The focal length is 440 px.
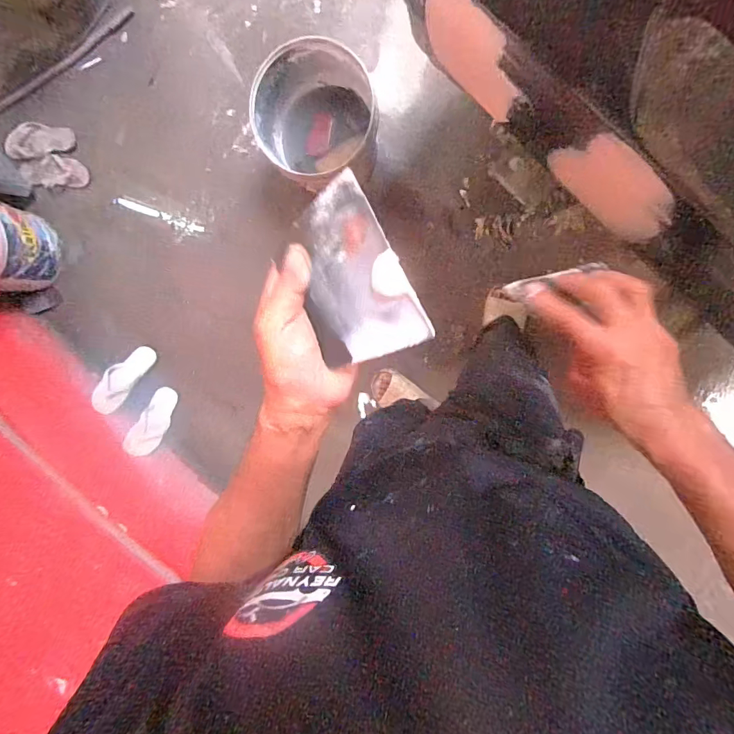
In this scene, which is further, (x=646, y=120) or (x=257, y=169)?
(x=257, y=169)

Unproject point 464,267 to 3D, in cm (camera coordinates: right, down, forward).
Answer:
(29.5, -30.1, 131.3)

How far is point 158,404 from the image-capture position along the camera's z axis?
4.517 feet

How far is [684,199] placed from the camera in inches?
21.81

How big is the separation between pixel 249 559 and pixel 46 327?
1.40 m

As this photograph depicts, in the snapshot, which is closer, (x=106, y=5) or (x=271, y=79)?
(x=271, y=79)

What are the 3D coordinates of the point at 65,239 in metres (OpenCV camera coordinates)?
(-0.973, -0.412, 1.387)

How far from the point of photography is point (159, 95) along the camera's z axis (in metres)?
1.38

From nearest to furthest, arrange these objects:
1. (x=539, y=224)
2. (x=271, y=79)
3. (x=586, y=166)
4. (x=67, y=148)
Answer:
(x=271, y=79) → (x=586, y=166) → (x=539, y=224) → (x=67, y=148)

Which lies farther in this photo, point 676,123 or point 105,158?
point 105,158

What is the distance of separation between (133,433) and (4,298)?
1.665ft

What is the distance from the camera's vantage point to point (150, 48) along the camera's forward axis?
134.1 centimetres

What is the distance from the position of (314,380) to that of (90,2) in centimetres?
162.9

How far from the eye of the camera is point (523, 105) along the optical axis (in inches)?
24.93

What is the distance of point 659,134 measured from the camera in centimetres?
50.2

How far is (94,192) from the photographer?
1370mm

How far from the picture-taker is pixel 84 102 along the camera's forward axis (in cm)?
137.3

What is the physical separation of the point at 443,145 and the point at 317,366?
1192mm

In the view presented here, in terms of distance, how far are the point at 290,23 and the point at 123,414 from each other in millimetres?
1276

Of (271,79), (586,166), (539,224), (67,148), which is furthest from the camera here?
(67,148)

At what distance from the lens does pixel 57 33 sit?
128.9 cm

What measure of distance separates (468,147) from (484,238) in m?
0.27

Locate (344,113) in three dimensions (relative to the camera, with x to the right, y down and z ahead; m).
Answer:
(-0.060, -0.680, 1.156)
